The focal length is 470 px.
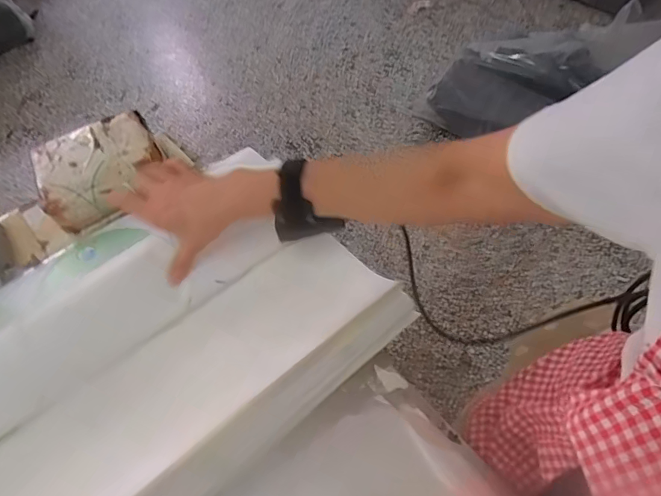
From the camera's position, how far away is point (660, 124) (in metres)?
0.200

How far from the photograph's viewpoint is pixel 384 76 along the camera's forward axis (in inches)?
70.11

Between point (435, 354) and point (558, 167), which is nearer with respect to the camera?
point (558, 167)

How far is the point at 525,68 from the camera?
134.1 centimetres

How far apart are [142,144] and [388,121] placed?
1.199 metres

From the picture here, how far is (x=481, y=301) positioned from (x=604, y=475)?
3.320ft

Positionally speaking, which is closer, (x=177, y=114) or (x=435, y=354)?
(x=435, y=354)

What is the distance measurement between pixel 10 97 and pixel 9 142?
25.2cm

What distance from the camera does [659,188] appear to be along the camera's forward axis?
210 mm

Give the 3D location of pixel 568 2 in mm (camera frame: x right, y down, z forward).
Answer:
(997, -1027, 1947)

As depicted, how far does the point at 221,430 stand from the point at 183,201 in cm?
21.9

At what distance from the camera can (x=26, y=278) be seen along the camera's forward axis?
0.526 meters

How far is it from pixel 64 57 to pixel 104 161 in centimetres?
173.9

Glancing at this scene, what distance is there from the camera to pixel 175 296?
49.4cm

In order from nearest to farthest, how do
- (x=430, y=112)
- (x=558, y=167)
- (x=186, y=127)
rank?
(x=558, y=167) → (x=430, y=112) → (x=186, y=127)

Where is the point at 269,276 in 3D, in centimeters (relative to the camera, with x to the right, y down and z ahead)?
(-6.6, 3.1, 50.5)

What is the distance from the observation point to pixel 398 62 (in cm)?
182.5

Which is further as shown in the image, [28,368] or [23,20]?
[23,20]

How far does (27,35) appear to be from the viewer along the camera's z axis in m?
2.009

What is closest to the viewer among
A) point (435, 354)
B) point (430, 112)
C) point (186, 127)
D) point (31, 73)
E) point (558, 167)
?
point (558, 167)

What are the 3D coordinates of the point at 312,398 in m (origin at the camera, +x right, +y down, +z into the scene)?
(-0.018, 0.149, 0.461)

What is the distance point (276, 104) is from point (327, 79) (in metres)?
0.229

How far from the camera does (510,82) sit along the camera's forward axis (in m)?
1.375
